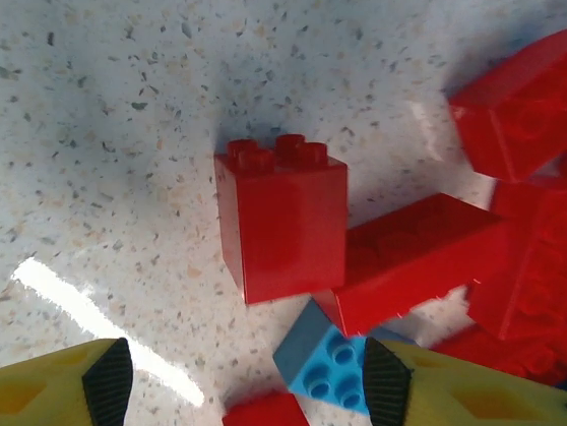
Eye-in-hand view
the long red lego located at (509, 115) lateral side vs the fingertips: right
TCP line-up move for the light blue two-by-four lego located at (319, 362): right: 26mm, then down: 41mm
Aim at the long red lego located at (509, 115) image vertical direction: up
